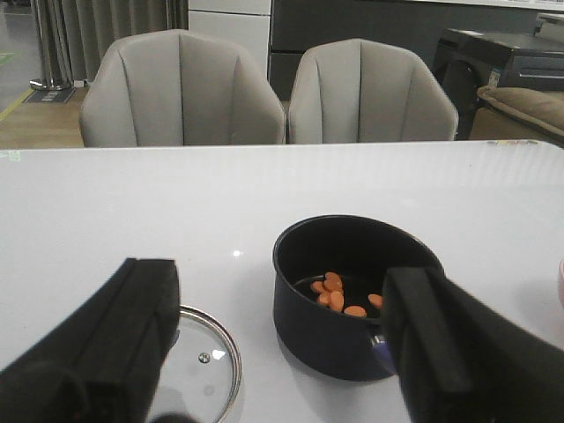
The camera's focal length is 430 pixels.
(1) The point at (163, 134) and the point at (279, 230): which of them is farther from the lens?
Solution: point at (163, 134)
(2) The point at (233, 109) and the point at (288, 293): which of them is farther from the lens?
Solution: point at (233, 109)
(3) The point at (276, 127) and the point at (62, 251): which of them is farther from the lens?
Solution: point at (276, 127)
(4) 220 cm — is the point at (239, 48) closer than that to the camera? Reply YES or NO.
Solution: YES
